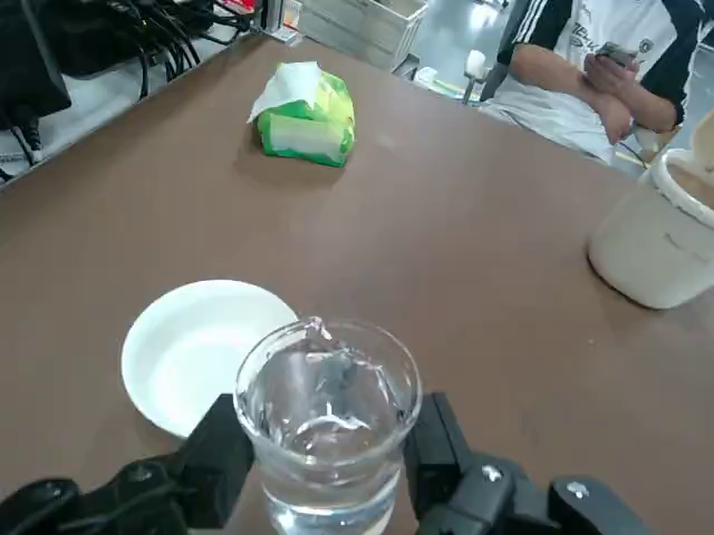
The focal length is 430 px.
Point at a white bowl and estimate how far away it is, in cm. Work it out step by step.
Position in the image: (186, 346)
Edge pixels: (137, 407), (247, 284)
Size in pixels = sqrt((247 - 137)^2 + (407 - 284)^2) = 165 px
Real size: about 11.1 cm
Distance = focal length * real size / size in pixels = 430 * 11.1 / 165 = 28.9 cm
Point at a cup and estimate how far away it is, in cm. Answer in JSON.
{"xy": [293, 387], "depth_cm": 14.8}
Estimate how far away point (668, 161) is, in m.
0.473
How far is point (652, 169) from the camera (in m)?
0.462
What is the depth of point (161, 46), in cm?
57.4
